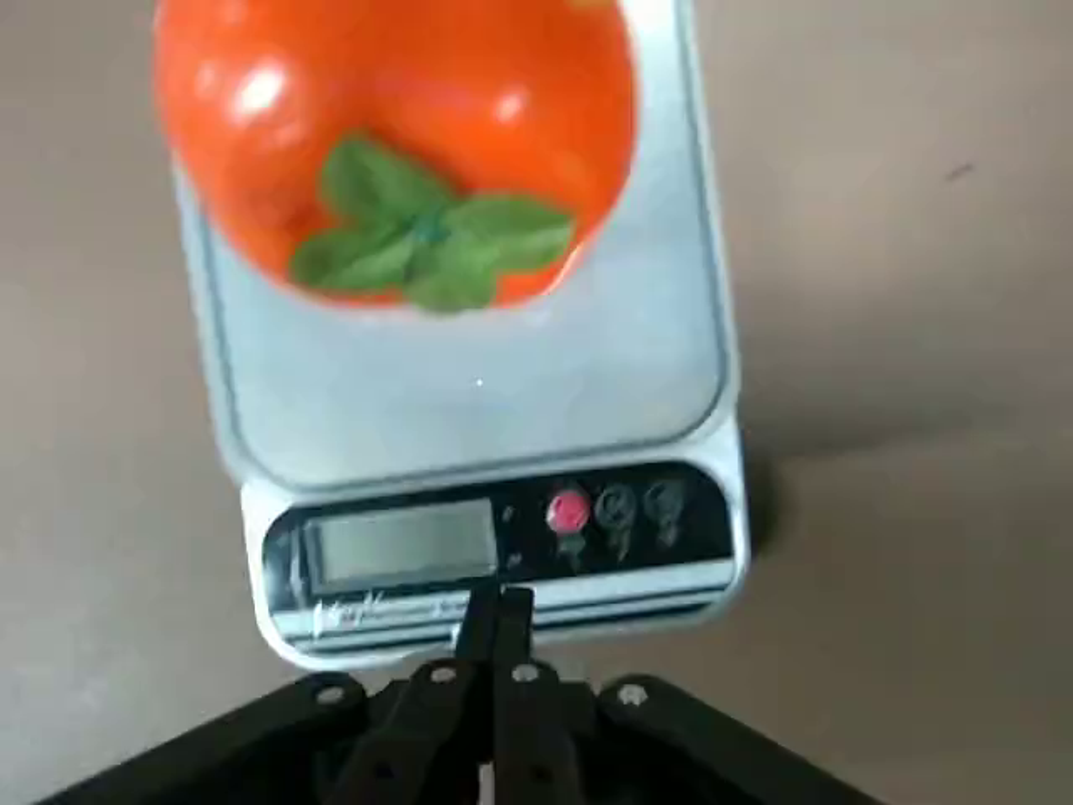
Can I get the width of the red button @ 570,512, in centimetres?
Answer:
1.3 centimetres
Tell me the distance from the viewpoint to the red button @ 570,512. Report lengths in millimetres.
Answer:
197 millimetres
